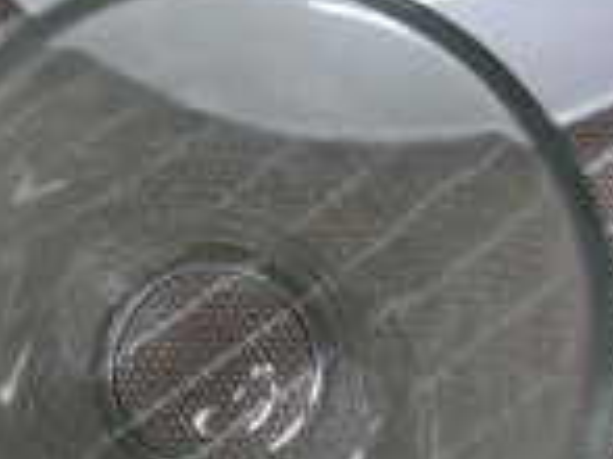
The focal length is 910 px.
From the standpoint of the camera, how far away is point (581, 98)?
18.2cm

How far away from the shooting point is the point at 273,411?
0.590 feet

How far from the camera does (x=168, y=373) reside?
0.179 metres

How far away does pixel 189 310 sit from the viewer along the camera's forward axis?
0.182 m

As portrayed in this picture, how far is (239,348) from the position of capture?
0.595 ft

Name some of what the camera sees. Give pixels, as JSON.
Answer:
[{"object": "clear empty glass", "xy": [248, 315]}]

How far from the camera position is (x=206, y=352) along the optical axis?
0.180 metres

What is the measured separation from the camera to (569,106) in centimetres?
18.1

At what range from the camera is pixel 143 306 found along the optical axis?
0.180m
